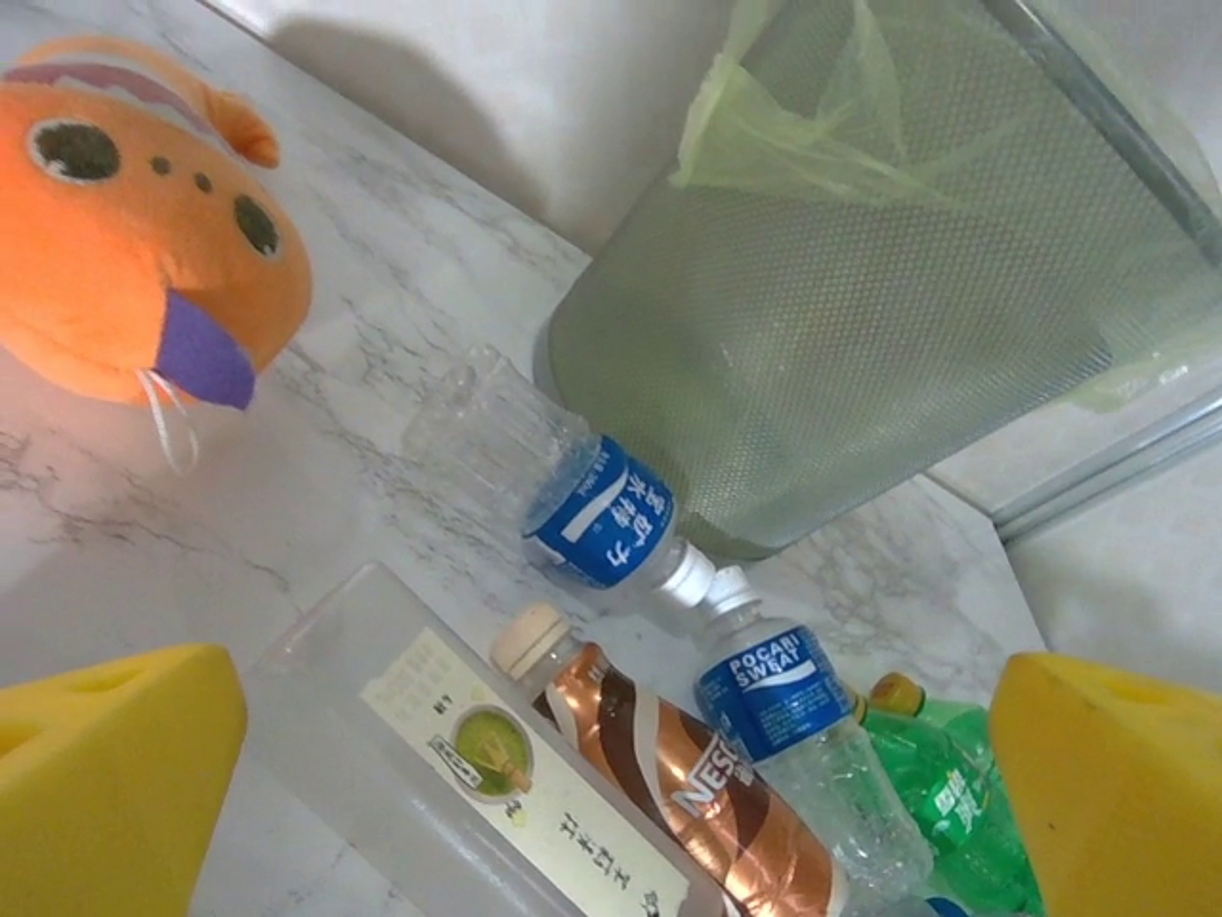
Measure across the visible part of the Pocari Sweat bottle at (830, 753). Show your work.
True size ≈ 15.5 cm
Endpoints: (701, 611), (930, 864)
Size in pixels = √((930 - 701)² + (864 - 611)²) = 341 px
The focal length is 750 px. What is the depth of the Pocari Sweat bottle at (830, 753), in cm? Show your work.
Depth = focal length × true size / size in pixels = 750 × 15.5 / 341 = 34.1 cm
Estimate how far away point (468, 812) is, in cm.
21.6
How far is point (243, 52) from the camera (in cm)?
44.2
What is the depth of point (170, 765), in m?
0.082
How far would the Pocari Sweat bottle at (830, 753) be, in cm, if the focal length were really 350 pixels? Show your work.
Depth = focal length × true size / size in pixels = 350 × 15.5 / 341 = 15.9 cm
